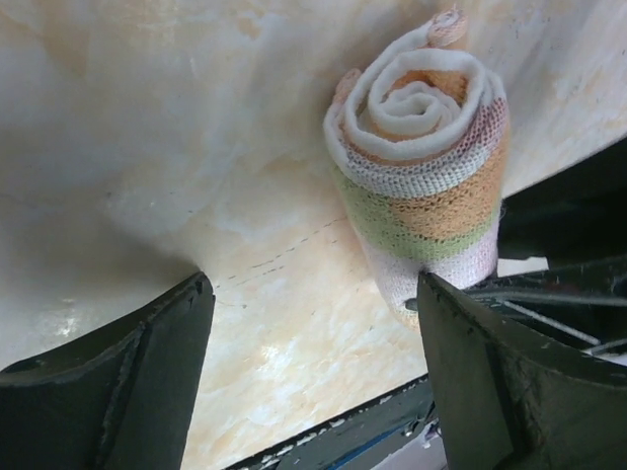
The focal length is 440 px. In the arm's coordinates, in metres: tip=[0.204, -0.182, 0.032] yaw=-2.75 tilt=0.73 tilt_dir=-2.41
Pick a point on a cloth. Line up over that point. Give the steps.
Cloth: at (417, 114)
Spot straight below the gripper: (269, 246)
Offset right in the image ≈ 0.029 m
Offset up in the image ≈ 0.056 m
Image right, in the arm's axes = (cos(yaw), sin(yaw)) = (cos(-2.75), sin(-2.75)) = (-0.924, -0.382)
Image up, in the arm's axes = (-sin(yaw), cos(yaw)) = (0.382, -0.924)
Move = offset right × image right + offset up × image up = 0.029 × (-0.924, -0.382) + 0.056 × (0.382, -0.924) = (-0.005, -0.063) m
Target = tip + move = (0.204, -0.182) + (-0.005, -0.063) = (0.199, -0.245) m
Distance to move = √((-0.005)² + (-0.063)²) = 0.063 m
Lined up before moving (within 0.02 m)? 0.063 ≥ 0.02, so no
